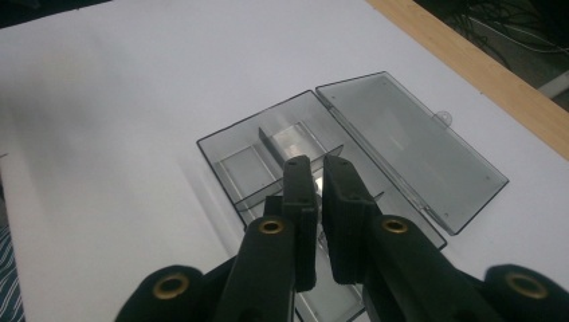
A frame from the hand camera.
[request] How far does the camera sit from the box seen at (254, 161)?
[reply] The camera is 297 millimetres from the box seen at (254, 161).
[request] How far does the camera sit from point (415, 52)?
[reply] The camera is 398 millimetres from point (415, 52).
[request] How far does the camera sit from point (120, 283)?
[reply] The camera is 234 millimetres from point (120, 283).
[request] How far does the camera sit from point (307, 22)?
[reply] The camera is 423 millimetres from point (307, 22).
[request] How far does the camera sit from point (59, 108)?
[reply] The camera is 321 millimetres from point (59, 108).
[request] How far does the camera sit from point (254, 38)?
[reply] The camera is 398 millimetres from point (254, 38).
